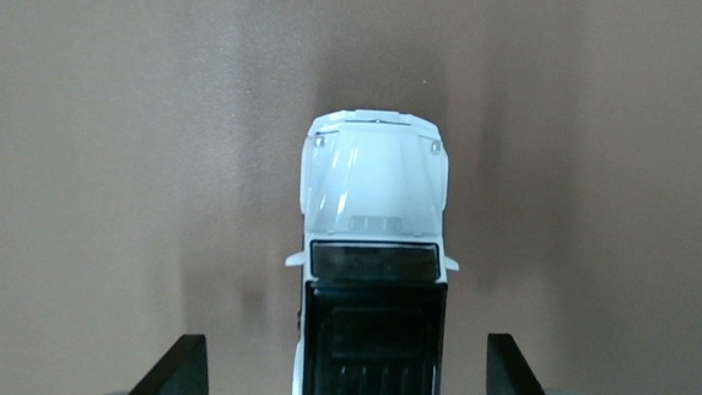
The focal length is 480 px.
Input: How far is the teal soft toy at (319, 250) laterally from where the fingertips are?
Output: I don't see a teal soft toy.
Input: How far do I shift left or right to line up with the white jeep toy at (376, 198)?
Output: 1.0 cm to the right
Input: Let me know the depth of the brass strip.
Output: I can't spot any brass strip.
